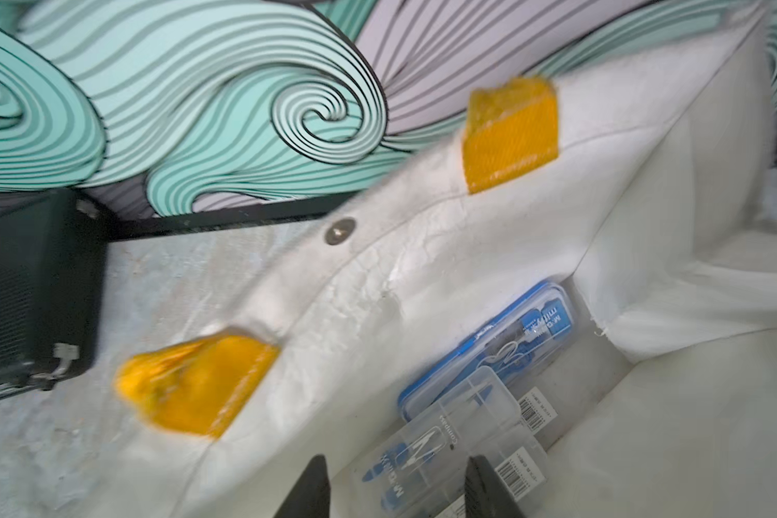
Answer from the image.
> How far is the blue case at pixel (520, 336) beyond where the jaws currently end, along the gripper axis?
6 inches forward.
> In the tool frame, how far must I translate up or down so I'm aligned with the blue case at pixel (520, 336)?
3 inches down.
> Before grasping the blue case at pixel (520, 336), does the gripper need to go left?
no
